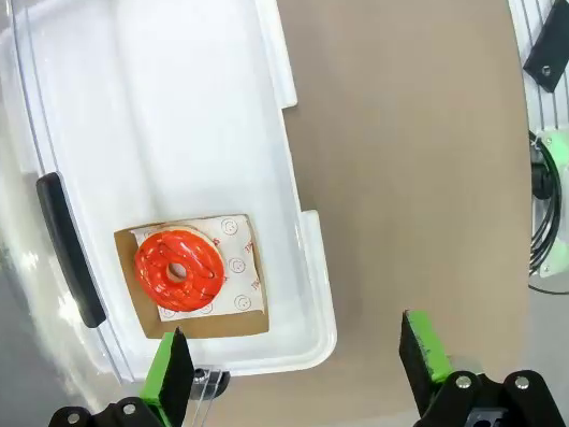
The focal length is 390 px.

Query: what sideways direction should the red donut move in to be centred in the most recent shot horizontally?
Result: right
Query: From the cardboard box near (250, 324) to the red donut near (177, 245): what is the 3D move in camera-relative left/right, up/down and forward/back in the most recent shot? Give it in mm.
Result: left: 69 mm / up: 86 mm / back: 30 mm
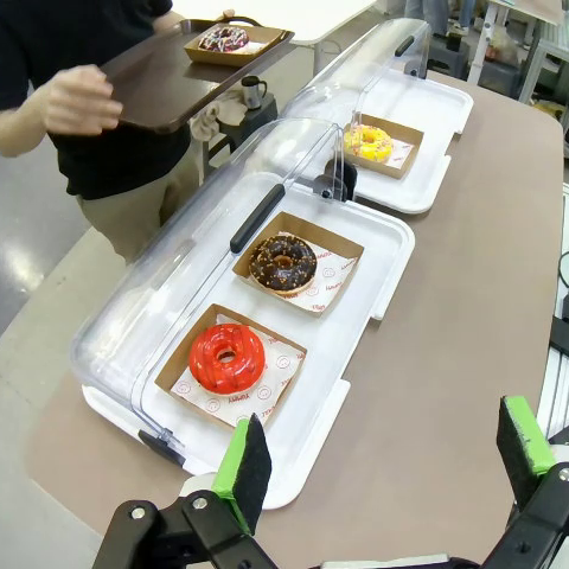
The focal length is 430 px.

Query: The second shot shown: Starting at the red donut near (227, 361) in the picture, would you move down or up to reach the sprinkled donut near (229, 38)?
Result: up
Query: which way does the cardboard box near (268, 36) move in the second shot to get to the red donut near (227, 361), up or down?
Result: down
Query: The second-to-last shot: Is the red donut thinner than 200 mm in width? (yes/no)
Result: yes
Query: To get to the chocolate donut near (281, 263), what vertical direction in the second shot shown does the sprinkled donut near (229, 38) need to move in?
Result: down
